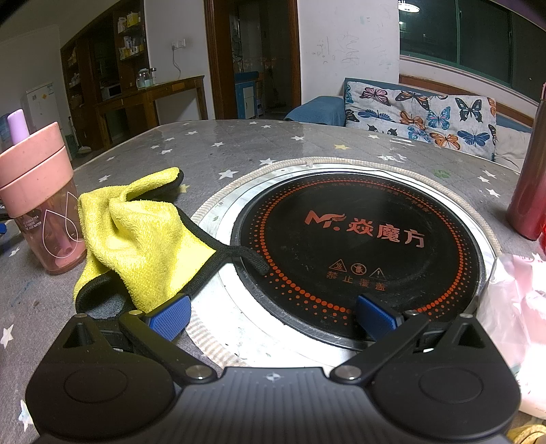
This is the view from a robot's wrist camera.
How far into the scene is the butterfly-print sofa @ (427, 113), counting from the camera? Give it in inches.
approximately 52.5 in

Give the depth of the crumpled yellow cloth @ (137, 236) relative to the camera. Give it in inches.
approximately 6.0 in

What is the distance between the camera and the induction hob @ (358, 246)? Give it in inches.
approximately 8.1 in

Depth reading at the spot at pixel (117, 70)? Give it in inches.
approximately 124.9 in

Depth estimate for the spot at pixel (239, 77), please. Give it in inches.
approximately 105.2 in

How long would a straight line from the induction hob @ (358, 246) to the crumpled yellow cloth @ (137, 236) be? Give it in inches.
approximately 6.7 in

Guess how far the spot at pixel (85, 252) is from the lens. Give it in inches.
approximately 8.1 in

Give an estimate of the distance between the spot at pixel (117, 70) and the butterfly-print sofa @ (427, 113). Give it in inches.
approximately 188.7 in

